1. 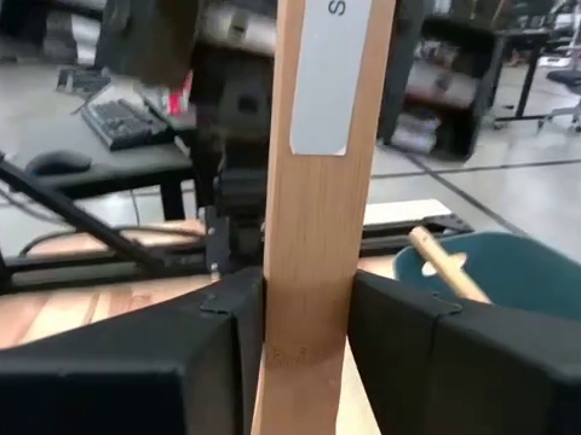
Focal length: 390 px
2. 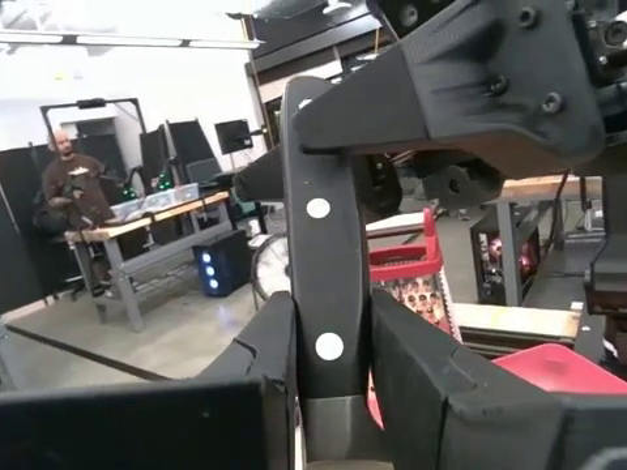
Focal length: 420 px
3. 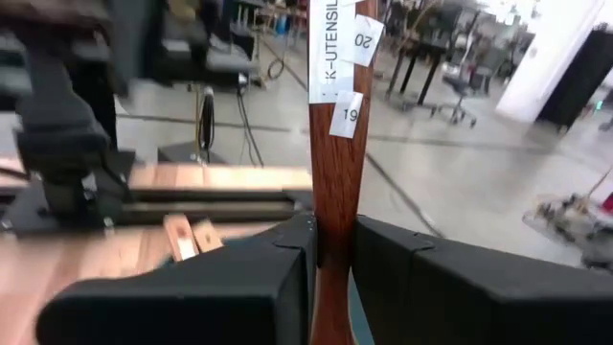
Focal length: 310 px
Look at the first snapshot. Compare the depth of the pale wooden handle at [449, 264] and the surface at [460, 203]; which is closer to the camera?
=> I'd say the pale wooden handle at [449, 264].
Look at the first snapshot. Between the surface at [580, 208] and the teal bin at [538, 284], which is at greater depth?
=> The surface at [580, 208] is the more distant one.
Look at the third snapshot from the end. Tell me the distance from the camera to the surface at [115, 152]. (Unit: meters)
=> About 0.883 meters.
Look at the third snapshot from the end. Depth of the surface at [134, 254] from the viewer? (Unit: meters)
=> It's about 0.554 meters away.
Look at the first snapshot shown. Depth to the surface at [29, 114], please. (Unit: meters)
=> About 3.861 meters from the camera.
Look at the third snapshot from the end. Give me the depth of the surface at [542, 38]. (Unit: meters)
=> 4.064 meters.
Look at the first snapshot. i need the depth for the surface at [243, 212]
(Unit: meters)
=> The depth is 0.553 meters.
